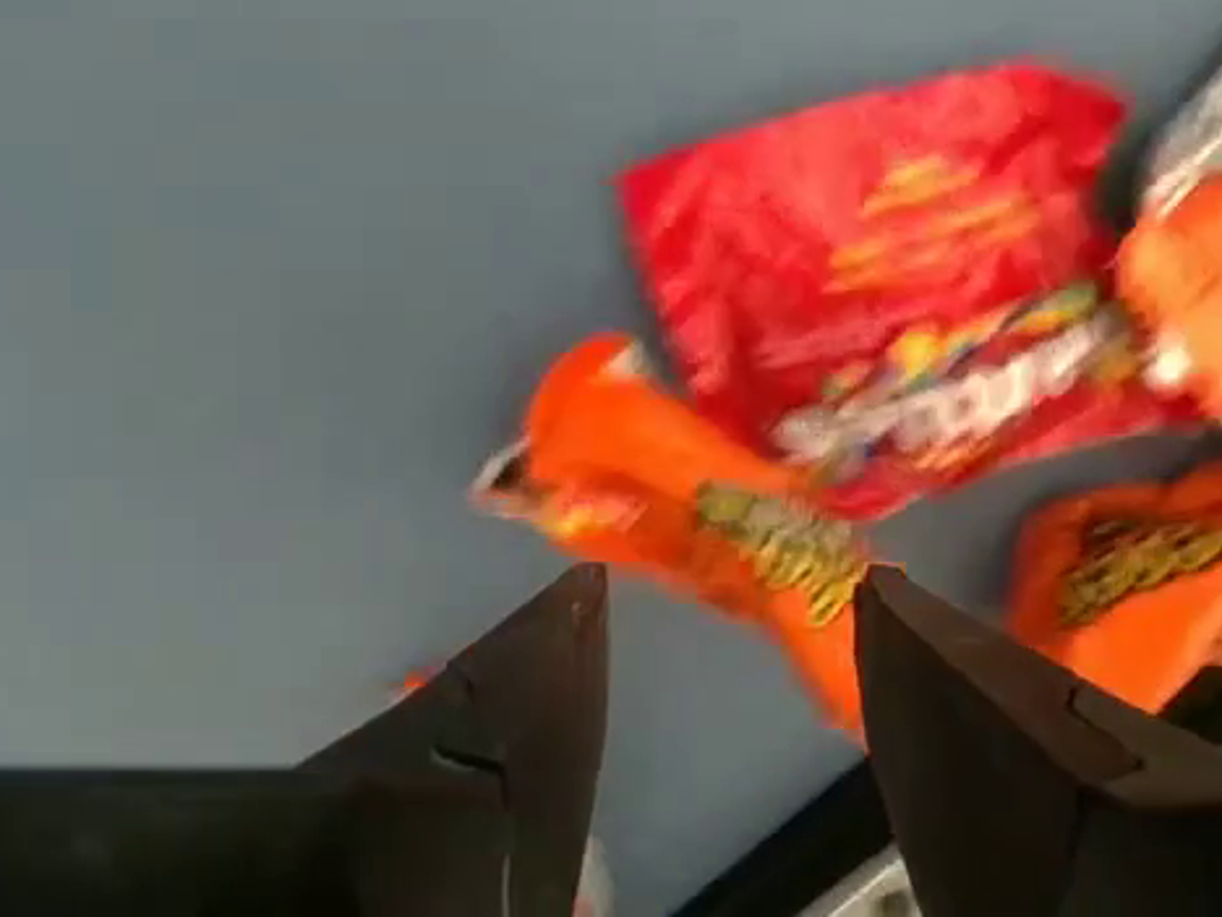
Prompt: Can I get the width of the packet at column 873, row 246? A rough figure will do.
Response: 7 centimetres

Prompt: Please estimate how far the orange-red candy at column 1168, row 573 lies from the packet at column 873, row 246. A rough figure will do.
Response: 7 centimetres

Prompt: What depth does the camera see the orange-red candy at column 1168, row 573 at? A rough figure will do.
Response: 14 centimetres

